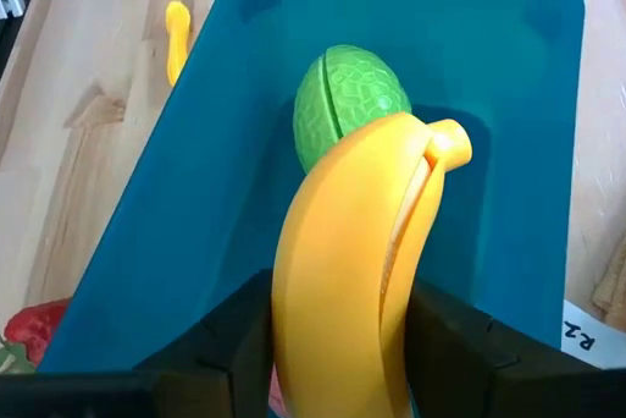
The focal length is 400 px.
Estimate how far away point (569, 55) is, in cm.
12.2
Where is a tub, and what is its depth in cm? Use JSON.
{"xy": [210, 220], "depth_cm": 17.0}
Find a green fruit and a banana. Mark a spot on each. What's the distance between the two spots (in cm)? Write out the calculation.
Green fruit: pixel (345, 110), depth ≈ 14.4 cm
Banana: pixel (345, 281), depth ≈ 7.9 cm
Difference across the image ≈ 5.2 cm
Depth difference = 14.4 − 7.9 = 6.5 cm
Distance = √(difference across the image² + depth difference²) = √(5.2² + 6.5²) = 8.3 cm
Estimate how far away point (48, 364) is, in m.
0.107
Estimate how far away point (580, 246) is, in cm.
15.8
